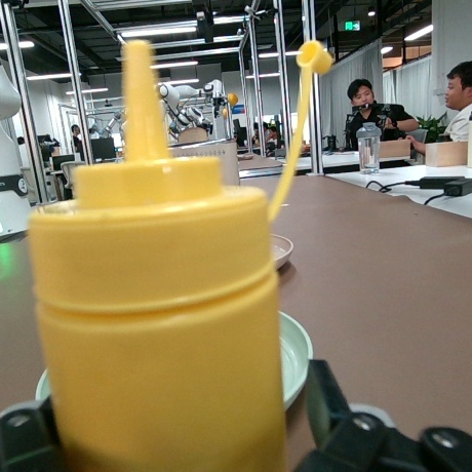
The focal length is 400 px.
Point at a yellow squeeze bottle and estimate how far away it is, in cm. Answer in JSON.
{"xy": [159, 287], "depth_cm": 8.5}
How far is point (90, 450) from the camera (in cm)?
9.6
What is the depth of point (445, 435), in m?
0.10
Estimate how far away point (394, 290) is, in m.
0.44
